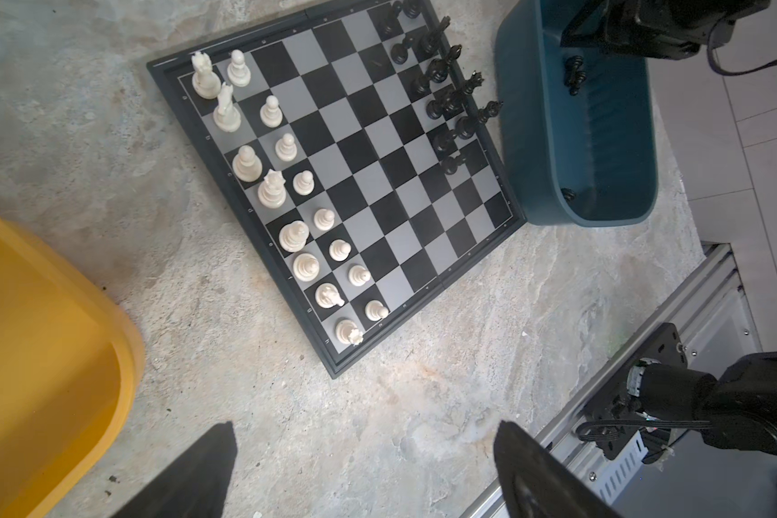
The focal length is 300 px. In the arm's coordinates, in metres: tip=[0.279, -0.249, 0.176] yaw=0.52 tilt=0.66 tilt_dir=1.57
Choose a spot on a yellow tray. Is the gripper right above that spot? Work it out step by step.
Yellow tray: at (44, 347)
Going straight down, the gripper lands at: (287, 350)
Gap right in the picture ≈ -0.152 m
Gap up in the picture ≈ 0.012 m
Picture right, in the arm's axes = (cos(yaw), sin(yaw)) = (cos(0.52), sin(0.52)) = (0.868, 0.497)
Picture up, in the arm's axes = (-sin(yaw), cos(yaw)) = (-0.497, 0.868)
Move = gap right × picture right + gap up × picture up = -0.152 × (0.868, 0.497) + 0.012 × (-0.497, 0.868) = (-0.138, -0.065) m
Target = tip + move = (0.279, -0.249) + (-0.138, -0.065) = (0.141, -0.314) m
Distance to move = √((-0.138)² + (-0.065)²) = 0.153 m
Lined up (within 0.02 m)? 0.153 ≥ 0.02, so no
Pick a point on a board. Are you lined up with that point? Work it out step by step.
Board: at (421, 221)
Going straight down, the gripper lands at: (287, 350)
Gap right in the picture ≈ 0.113 m
Gap up in the picture ≈ 0.105 m
Picture right, in the arm's axes = (cos(yaw), sin(yaw)) = (cos(0.52), sin(0.52)) = (0.868, 0.497)
Picture up, in the arm's axes = (-sin(yaw), cos(yaw)) = (-0.497, 0.868)
Move = gap right × picture right + gap up × picture up = 0.113 × (0.868, 0.497) + 0.105 × (-0.497, 0.868) = (0.046, 0.147) m
Target = tip + move = (0.279, -0.249) + (0.046, 0.147) = (0.325, -0.102) m
Distance to move = √(0.046² + 0.147²) = 0.154 m
Lined up (within 0.02 m)? 0.154 ≥ 0.02, so no
